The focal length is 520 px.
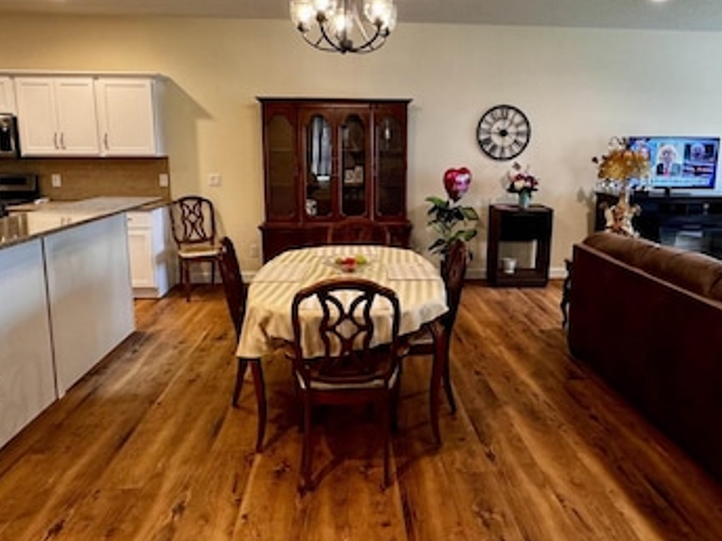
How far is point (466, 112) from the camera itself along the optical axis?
5188mm

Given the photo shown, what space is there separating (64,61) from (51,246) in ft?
9.72

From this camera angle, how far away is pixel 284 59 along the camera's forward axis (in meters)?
4.98

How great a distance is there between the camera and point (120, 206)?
353 cm

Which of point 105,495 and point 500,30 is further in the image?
point 500,30

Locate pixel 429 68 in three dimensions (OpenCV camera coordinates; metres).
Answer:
(0.70, -2.04, 5.07)

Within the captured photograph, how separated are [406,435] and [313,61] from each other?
12.3ft

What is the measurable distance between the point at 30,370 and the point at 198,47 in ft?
11.2

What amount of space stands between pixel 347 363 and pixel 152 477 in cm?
98

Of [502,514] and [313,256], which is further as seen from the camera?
[313,256]

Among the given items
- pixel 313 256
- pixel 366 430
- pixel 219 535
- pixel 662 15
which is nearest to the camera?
pixel 219 535

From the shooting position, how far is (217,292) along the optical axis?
522 centimetres

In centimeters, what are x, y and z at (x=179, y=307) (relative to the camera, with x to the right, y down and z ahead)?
(-159, 30, 478)

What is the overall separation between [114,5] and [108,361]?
120 inches

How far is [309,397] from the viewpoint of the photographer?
2237 mm

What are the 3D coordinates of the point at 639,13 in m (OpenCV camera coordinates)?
(2.53, -2.34, 4.44)

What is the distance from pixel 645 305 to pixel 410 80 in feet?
11.0

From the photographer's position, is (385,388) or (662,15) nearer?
(385,388)

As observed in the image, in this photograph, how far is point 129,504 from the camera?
2213 millimetres

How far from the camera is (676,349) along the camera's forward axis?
2374mm

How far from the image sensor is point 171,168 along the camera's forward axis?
520cm

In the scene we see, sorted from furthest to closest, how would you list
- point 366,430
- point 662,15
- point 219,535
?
point 662,15 > point 366,430 > point 219,535

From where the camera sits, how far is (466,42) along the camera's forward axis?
5.04 m
